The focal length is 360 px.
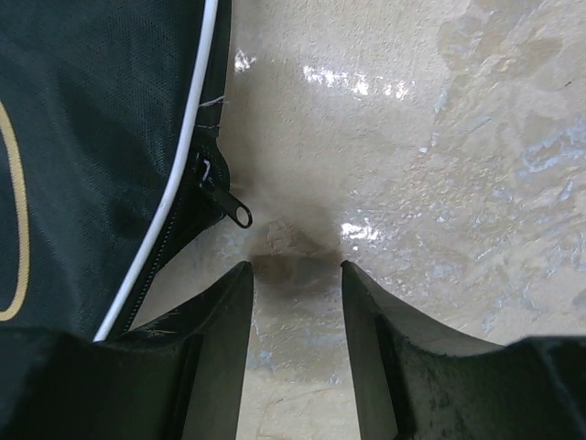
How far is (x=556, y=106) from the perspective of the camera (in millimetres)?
143

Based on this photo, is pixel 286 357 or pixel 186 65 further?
pixel 286 357

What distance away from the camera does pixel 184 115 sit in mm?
99

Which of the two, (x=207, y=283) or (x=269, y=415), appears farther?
(x=269, y=415)

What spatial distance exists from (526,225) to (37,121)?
186 millimetres

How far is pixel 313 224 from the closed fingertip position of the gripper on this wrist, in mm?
20

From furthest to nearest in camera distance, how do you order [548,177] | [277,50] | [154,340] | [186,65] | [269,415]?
[269,415]
[548,177]
[277,50]
[186,65]
[154,340]

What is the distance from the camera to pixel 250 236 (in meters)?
0.150

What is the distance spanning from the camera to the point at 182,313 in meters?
0.090

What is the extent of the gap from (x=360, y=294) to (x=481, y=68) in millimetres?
100

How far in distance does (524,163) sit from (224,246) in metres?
0.130

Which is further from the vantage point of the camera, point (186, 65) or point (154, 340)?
point (186, 65)

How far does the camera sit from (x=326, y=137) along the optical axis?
13.9cm

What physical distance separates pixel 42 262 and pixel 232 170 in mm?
69

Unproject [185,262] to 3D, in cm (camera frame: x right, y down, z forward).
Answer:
(-4.8, 1.5, 15.1)

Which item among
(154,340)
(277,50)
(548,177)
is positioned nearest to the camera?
(154,340)

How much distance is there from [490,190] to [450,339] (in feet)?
0.345

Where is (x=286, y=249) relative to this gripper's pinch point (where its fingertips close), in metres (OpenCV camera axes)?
(-0.005, -0.008, 0.004)

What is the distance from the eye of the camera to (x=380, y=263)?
16.0 centimetres

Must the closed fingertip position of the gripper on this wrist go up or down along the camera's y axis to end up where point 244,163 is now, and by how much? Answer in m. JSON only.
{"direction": "up", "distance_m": 0.042}

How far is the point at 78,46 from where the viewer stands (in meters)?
0.092

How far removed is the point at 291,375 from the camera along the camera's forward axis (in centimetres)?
17.6

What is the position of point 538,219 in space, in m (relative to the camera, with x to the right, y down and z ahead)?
(0.107, -0.003, 0.159)

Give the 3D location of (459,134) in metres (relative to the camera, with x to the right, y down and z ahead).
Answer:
(0.064, -0.037, 0.144)

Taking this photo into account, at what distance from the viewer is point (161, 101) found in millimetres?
96

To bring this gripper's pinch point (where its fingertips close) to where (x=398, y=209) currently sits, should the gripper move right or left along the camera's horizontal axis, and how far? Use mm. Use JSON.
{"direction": "right", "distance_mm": 43}

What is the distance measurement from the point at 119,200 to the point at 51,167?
0.019 metres
